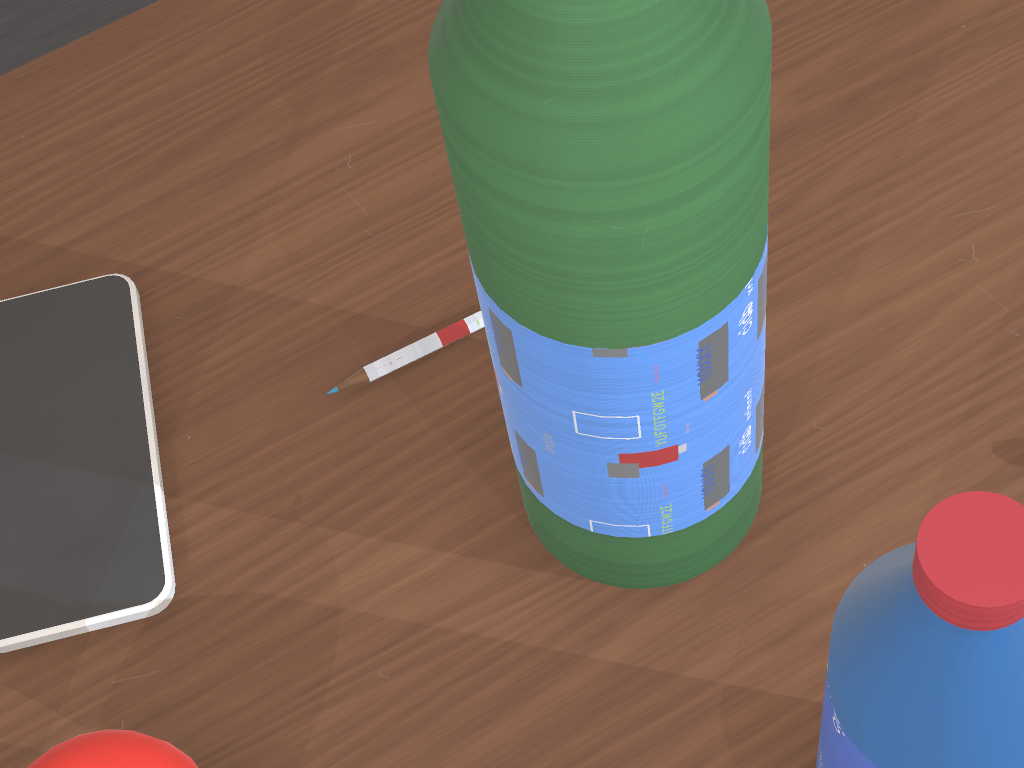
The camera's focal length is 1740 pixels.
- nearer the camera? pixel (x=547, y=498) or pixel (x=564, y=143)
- pixel (x=564, y=143)
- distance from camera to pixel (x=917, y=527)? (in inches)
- 24 in
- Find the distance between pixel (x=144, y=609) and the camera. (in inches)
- 25 in
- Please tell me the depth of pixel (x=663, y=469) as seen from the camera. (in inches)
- 22 in
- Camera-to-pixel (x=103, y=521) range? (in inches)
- 25 in
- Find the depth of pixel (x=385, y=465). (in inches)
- 26 in
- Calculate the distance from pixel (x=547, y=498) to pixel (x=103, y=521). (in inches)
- 7 in
